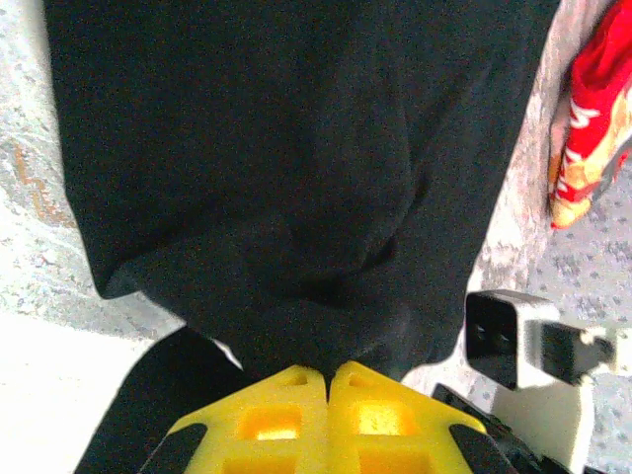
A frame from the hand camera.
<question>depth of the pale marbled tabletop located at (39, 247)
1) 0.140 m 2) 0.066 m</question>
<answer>1</answer>
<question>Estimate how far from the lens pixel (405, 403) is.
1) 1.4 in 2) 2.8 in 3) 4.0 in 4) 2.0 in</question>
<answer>2</answer>
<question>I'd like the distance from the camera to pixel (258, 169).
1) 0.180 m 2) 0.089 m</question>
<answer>1</answer>
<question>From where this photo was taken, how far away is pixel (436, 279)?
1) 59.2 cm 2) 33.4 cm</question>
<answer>2</answer>
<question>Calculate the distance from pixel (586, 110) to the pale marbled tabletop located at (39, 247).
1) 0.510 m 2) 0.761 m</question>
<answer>1</answer>
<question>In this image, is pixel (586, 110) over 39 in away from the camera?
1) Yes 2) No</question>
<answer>2</answer>
